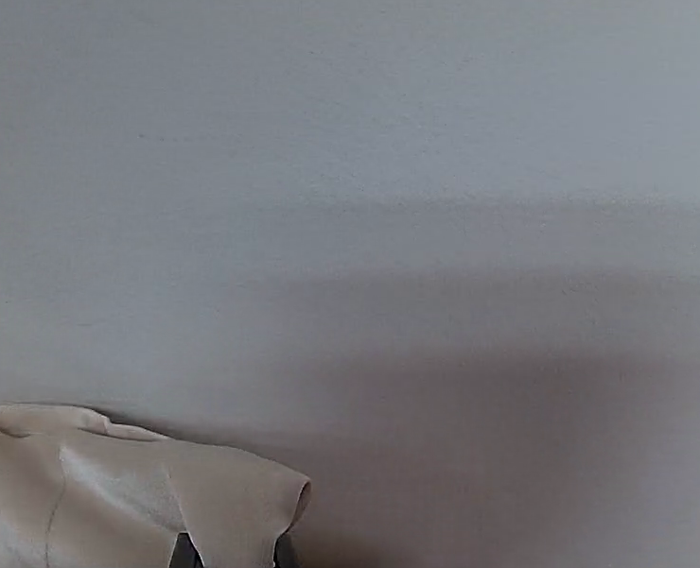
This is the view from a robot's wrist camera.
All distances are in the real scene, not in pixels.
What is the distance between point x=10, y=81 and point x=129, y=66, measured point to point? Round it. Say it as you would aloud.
Four centimetres
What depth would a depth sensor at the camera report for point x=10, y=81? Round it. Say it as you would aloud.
Sixteen centimetres
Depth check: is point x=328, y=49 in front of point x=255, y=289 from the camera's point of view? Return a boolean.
True
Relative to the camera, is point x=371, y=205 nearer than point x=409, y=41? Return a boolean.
False
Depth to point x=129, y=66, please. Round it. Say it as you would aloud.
Fifteen centimetres
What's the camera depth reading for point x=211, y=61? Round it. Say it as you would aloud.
Fifteen centimetres
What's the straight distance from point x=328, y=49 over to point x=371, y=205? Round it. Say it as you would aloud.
Four centimetres
